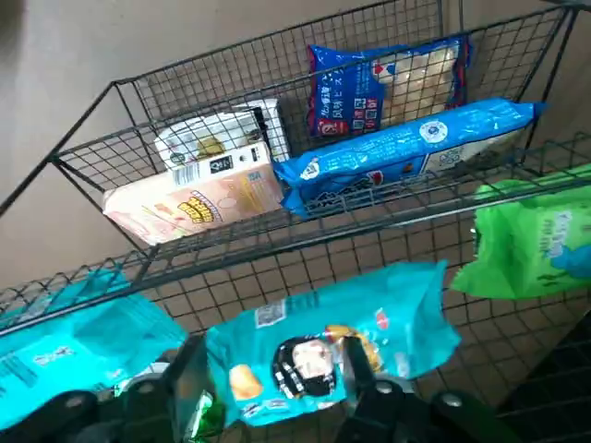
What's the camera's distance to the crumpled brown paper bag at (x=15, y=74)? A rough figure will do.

Not in the image.

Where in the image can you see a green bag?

(x=531, y=253)

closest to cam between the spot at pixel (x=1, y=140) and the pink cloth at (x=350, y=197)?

No pink cloth in view.

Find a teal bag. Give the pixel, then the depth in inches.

(x=323, y=355), 6 inches

